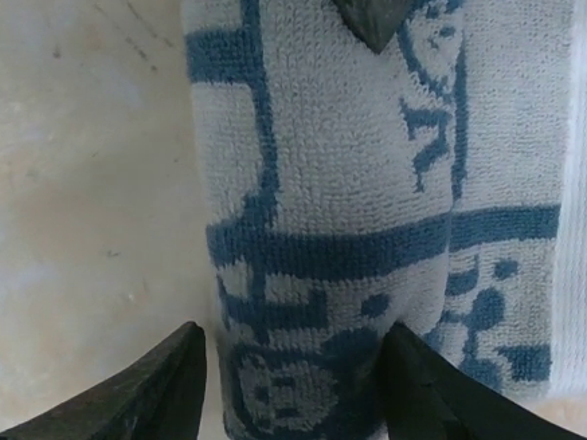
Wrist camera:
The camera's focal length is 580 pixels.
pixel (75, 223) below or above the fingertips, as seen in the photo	Above.
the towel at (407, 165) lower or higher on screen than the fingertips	Higher.
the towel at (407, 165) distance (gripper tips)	5.5 centimeters.
